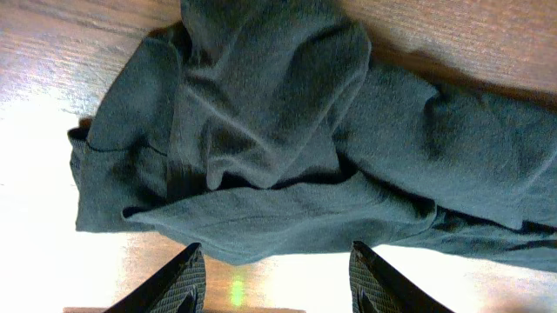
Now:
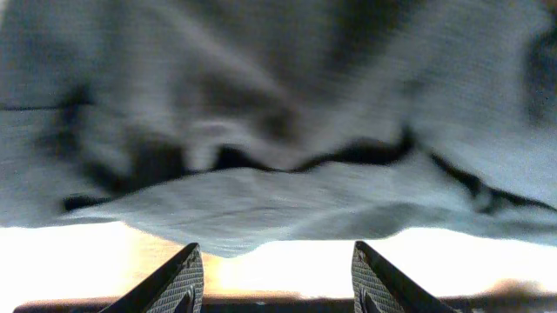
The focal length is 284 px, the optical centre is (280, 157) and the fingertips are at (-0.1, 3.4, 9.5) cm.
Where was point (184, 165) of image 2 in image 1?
[204, 186]
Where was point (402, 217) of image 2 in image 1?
[372, 231]
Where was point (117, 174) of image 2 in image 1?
[158, 195]
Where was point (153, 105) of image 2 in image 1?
[185, 148]
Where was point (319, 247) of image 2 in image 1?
[313, 263]
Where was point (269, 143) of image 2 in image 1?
[257, 171]
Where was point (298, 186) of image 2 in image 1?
[278, 199]
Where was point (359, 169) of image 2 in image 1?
[320, 188]
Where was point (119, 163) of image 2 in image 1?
[160, 187]
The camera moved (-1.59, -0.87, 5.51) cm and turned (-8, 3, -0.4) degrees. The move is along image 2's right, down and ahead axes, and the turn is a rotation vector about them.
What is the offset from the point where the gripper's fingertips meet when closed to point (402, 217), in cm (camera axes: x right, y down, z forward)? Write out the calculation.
In image 1: (372, 231)
Lens distortion: small
With the camera's turn undone = (372, 231) rotated by (8, -3, 0.4) degrees = (353, 190)
Shift in x = 353 - 402 = -49 px
Pixels from centre = 353 - 280 = 73 px
Depth = (focal length * move right - pixels from centre * move ahead) / shift = (284 * (-1.59) - 73 * 5.51) / (-49) = (-451.56 - 402.23) / (-49) = -853.79 / (-49) = 17.4 cm
Right of the camera = (x - centre x) * depth / focal length = (402 - 280) * 17.4 / 284 = 7.5 cm
Down from the camera = (y - centre y) * depth / focal length = (217 - 157) * 17.4 / 284 = 3.7 cm
Offset = (right, down, depth) - fingertips = (7.5, 3.7, 17.4) - (-0.1, 3.4, 9.5) = (7.6, 0.3, 7.9) cm
If I closed now, would that point be between the fingertips? no
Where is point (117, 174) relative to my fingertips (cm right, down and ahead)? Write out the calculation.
In image 1: (158, 195)
Lens distortion: small
With the camera's turn undone = (158, 195) rotated by (8, -3, 0.4) degrees = (141, 155)
Shift in x = 141 - 117 = 24 px
Pixels from centre = 141 - 280 = -139 px
Depth = (focal length * move right - pixels from centre * move ahead) / shift = (284 * (-1.59) - (-139) * 5.51) / 24 = (-451.56 - (-765.89)) / 24 = 314.33 / 24 = 13.1 cm
Right of the camera = (x - centre x) * depth / focal length = (117 - 280) * 13.1 / 284 = -7.5 cm
Down from the camera = (y - centre y) * depth / focal length = (174 - 157) * 13.1 / 284 = 0.8 cm
Offset = (right, down, depth) - fingertips = (-7.5, 0.8, 13.1) - (-0.1, 3.4, 9.5) = (-7.4, -2.6, 3.6) cm
If I closed now, would that point be between the fingertips? no
